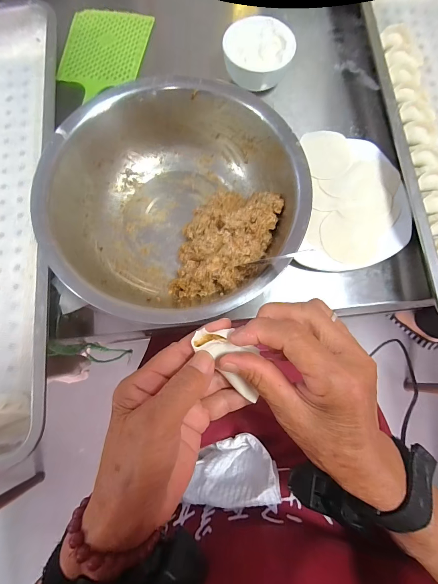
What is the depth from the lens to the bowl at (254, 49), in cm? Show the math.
Edge pixels: (259, 15), (259, 92)
Real size parallel to the image plane ≈ 11.2 cm
Apparent size = 92 − 15 = 77 px
Focal length ≈ 290 px
Distance = focal length × real size ÷ apparent size = 290 × 11.2 ÷ 77 = 42.2 cm
